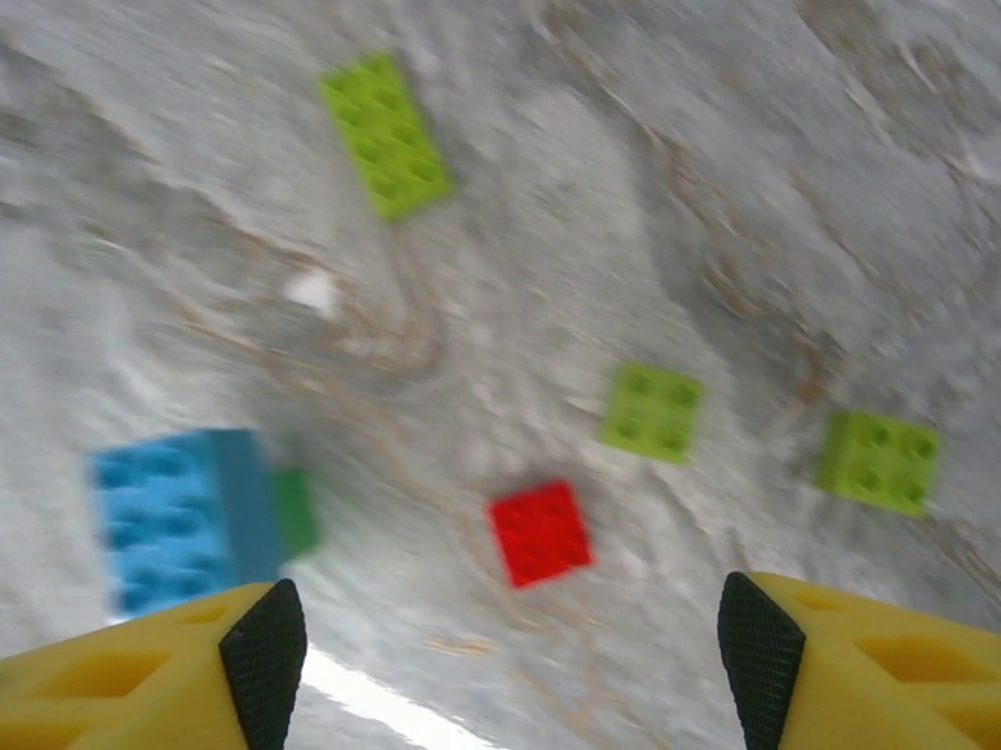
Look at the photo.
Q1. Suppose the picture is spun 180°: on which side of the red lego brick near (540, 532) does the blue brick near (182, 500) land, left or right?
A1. right

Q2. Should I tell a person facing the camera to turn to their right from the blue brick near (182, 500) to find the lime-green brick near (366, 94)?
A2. no

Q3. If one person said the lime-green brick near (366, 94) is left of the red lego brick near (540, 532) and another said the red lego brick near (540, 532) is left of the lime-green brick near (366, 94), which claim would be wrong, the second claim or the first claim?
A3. the second claim

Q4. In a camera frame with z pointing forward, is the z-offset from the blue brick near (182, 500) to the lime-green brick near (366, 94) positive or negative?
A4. positive

